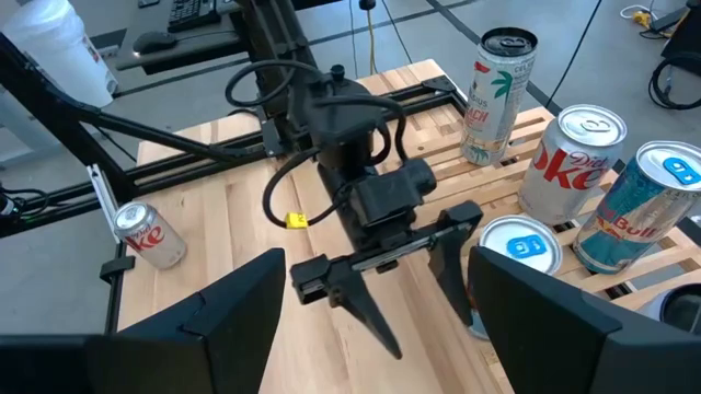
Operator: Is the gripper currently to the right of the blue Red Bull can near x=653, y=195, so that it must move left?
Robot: no
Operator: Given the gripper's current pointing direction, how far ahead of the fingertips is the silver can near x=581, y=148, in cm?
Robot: 20.9 cm
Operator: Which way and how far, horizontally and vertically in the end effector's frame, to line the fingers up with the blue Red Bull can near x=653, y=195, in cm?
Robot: 22.0 cm to the right / 3.5 cm down
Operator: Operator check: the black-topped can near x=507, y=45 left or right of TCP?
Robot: right
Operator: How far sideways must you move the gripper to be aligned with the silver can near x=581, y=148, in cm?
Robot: 19.3 cm to the right
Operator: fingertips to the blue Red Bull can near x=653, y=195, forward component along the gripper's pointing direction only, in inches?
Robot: 6.1 in
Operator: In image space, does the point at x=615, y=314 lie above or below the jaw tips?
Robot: below
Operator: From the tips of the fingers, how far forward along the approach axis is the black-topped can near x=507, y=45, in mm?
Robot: 288 mm
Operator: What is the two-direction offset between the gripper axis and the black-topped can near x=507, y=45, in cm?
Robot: 14.8 cm to the right / 7.6 cm up
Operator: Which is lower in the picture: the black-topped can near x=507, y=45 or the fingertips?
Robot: the fingertips
